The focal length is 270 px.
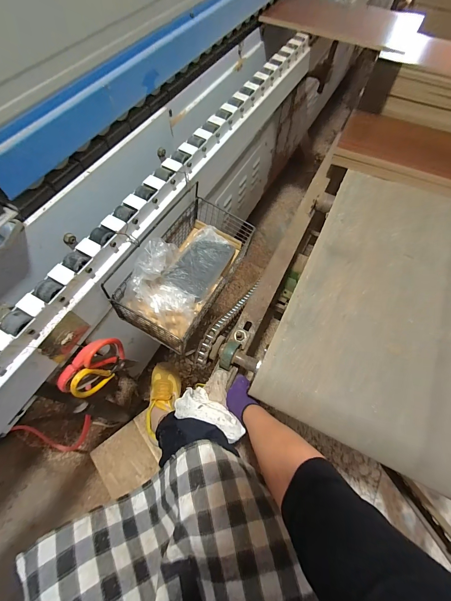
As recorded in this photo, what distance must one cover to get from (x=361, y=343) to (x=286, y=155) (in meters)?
1.432

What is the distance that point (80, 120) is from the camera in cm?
40.8

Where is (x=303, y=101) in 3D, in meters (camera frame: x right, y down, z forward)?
(0.416, -1.063, 1.438)

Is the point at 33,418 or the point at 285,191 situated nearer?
the point at 33,418

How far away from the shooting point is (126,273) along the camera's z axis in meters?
0.418

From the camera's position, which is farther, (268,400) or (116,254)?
(268,400)

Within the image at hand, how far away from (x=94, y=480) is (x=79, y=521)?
2.382 feet

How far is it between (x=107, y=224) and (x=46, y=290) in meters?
0.121

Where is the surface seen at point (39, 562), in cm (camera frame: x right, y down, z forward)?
(-25.7, 36.1, 37.2)

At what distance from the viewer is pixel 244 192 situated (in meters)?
1.196

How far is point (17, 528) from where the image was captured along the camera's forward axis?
93.6cm

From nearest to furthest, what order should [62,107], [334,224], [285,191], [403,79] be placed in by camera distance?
[62,107] → [334,224] → [403,79] → [285,191]

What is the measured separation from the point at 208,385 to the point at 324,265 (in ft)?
1.244

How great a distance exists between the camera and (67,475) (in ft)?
3.318

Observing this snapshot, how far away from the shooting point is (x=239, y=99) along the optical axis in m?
0.545

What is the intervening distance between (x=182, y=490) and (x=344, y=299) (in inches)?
18.41

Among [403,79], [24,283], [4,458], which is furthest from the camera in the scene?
[4,458]

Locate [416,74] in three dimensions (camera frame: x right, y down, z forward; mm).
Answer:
(573, -680, 810)

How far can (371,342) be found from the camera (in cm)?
54.2

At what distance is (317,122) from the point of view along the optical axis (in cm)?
207.0

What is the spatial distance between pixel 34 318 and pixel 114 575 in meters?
0.377

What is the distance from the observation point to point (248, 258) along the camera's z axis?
149.6 cm

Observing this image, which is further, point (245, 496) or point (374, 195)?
point (374, 195)
